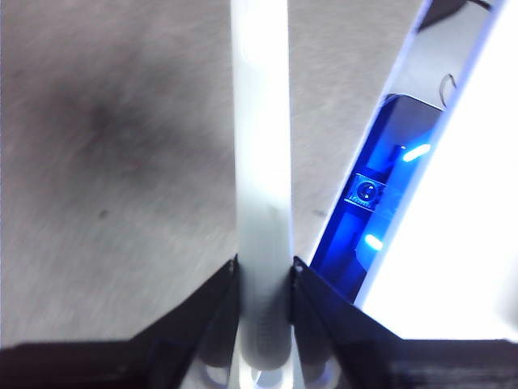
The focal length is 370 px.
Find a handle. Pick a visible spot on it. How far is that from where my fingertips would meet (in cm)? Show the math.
Where the fingertips would meet: pixel (268, 283), depth: about 12.3 cm
Handle: pixel (261, 163), depth: about 11.3 cm
Forward = object depth - fingertip depth = 11.3 - 12.3 = -1.0 cm
Right of the fingertips: about -0.2 cm
Down from the fingertips: about -3.9 cm
Straight-line distance = sqrt(forward^2 + right^2 + down^2) = sqrt((-1.0)^2 + (-0.2)^2 + (-3.9)^2) = 4.0 cm
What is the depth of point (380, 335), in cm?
8.0
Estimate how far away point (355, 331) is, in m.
0.081
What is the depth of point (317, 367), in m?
0.093
